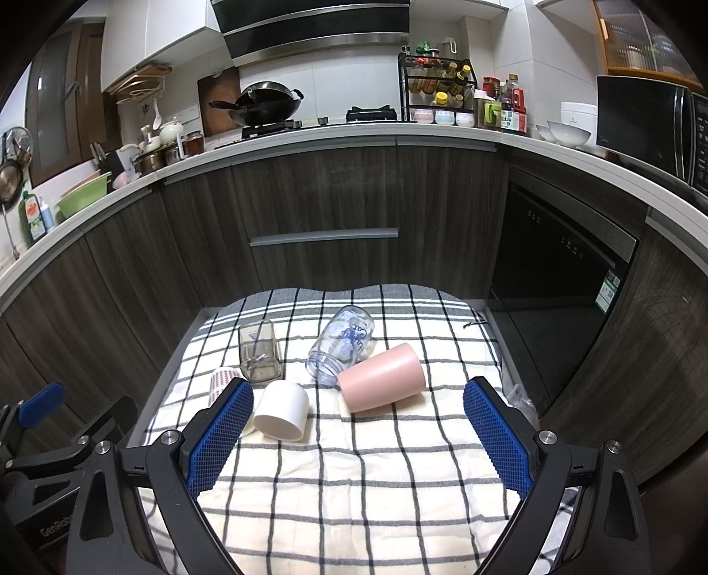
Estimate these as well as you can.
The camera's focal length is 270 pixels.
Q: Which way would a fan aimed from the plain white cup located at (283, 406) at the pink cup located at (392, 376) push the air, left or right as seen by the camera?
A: Right.
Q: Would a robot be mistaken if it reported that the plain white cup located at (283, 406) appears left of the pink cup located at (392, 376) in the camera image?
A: No.
